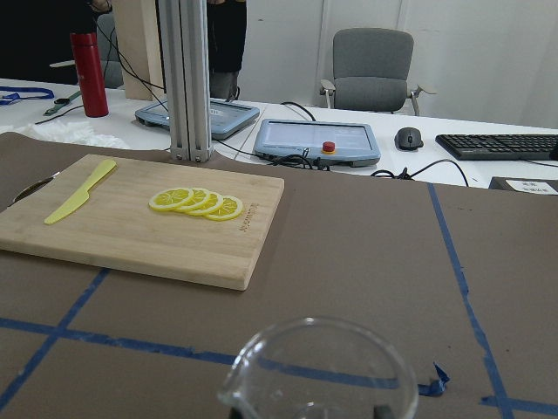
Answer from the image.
(1) Next: the surface at [415, 95] or the surface at [134, 333], which is closer to the camera? Tell me briefly.
Solution: Pretty sure it's the surface at [134, 333].
(2) What's the range from the camera to the surface at [186, 133], in centimetres? Tell me briefly.
Solution: Roughly 65.5 cm from the viewpoint.
(3) Estimate the camera's range to the surface at [484, 139]. Give it in centimetres. Tell me briefly.
Solution: That's 109.7 cm.
(4) What's the depth of the surface at [185, 210] in this frame, in centimetres? Tell me briefly.
Solution: 51.7 cm, roughly.
(5) The surface at [100, 211] and the surface at [339, 36]: which one is nearer to the camera? Tell me briefly.
Solution: That would be the surface at [100, 211].
(6) How far are the surface at [186, 133] and the surface at [415, 95] from each other, in centimetres? Tell me briefly.
Solution: Around 184.6 cm.
(7) Quick check: how far is the surface at [134, 333] from the surface at [185, 210], in centimetres? Tell me briefly.
Solution: About 18.1 cm.
